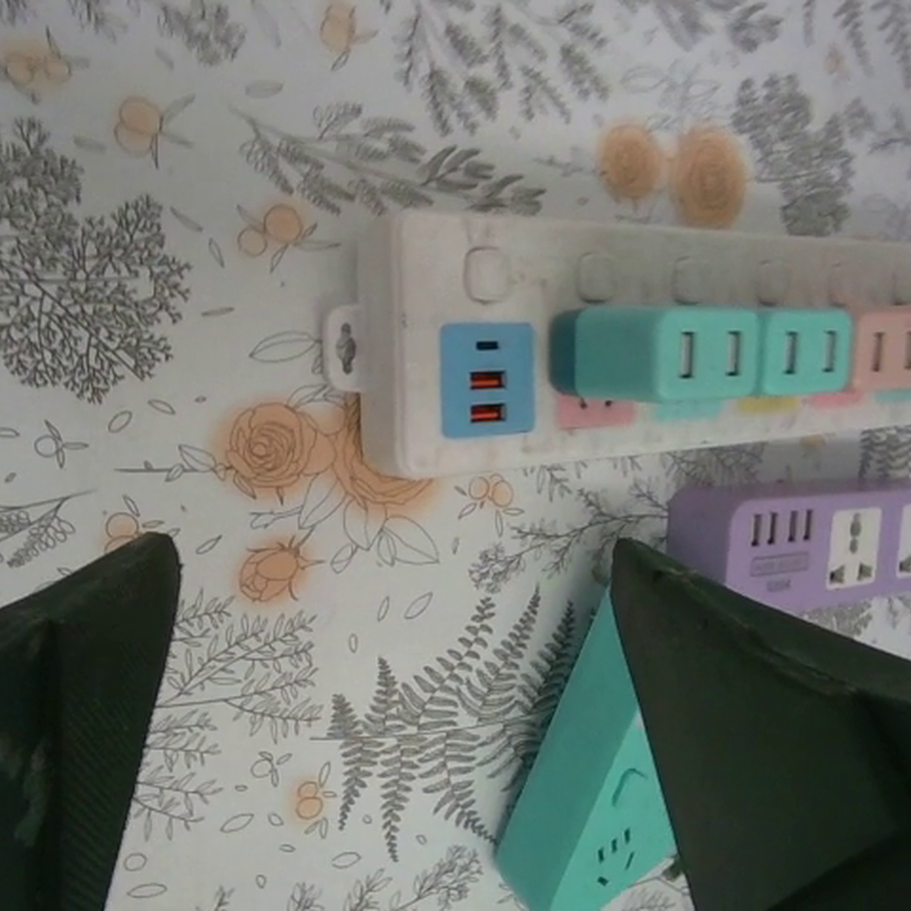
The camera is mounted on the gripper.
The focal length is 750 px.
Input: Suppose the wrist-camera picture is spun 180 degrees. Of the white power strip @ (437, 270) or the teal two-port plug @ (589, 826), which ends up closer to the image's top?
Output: the teal two-port plug
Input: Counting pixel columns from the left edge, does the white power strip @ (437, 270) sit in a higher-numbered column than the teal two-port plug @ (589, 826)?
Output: no
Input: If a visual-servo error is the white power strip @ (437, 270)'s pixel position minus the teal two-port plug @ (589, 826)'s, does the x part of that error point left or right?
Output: left
